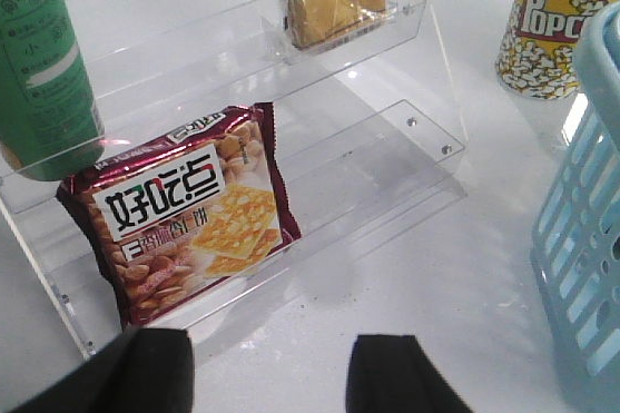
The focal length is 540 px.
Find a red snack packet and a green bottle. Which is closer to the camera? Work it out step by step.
Red snack packet: at (183, 210), depth ≈ 35.1 cm
Green bottle: at (12, 49), depth ≈ 27.7 cm
Depths: 27.7 < 35.1
Closer to the camera: green bottle
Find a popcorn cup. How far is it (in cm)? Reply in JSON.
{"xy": [534, 61], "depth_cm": 52.9}
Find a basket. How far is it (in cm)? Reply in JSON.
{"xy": [581, 228], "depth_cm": 35.6}
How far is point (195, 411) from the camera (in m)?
0.366
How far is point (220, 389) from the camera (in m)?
0.375
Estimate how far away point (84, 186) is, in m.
0.318
